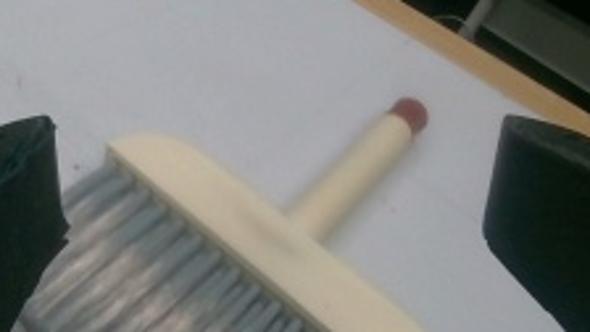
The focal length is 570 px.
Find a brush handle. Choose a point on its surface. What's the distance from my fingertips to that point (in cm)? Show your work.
Where the fingertips would meet: at (273, 164), depth ≈ 11.2 cm
Brush handle: at (317, 214), depth ≈ 25.2 cm
Ahead = object depth - fingertip depth = 25.2 - 11.2 = 14.0 cm
Right of the fingertips ≈ 3.0 cm
Down from the fingertips ≈ 3.0 cm
Total distance = √(ahead² + right² + down²) = √(14.0² + 3.0² + 3.0²) = 14.6 cm
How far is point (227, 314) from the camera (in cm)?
20.2
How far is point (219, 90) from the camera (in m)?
0.324
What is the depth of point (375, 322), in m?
0.209
